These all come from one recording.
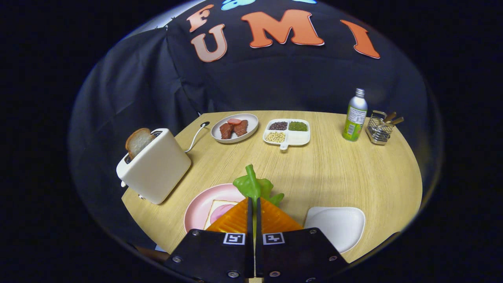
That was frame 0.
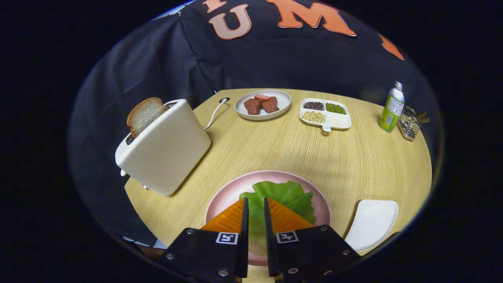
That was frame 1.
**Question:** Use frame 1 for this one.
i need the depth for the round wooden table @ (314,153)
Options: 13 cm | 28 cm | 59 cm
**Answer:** 28 cm

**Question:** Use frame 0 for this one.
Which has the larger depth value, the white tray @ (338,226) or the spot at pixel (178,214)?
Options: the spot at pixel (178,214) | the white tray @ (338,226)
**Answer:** the spot at pixel (178,214)

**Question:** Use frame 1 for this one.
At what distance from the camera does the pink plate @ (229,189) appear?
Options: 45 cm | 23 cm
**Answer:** 23 cm

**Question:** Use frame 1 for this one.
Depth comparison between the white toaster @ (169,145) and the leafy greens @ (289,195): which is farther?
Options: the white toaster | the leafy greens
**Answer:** the white toaster

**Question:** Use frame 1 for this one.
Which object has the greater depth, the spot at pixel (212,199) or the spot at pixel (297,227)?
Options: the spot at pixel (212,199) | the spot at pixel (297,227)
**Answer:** the spot at pixel (212,199)

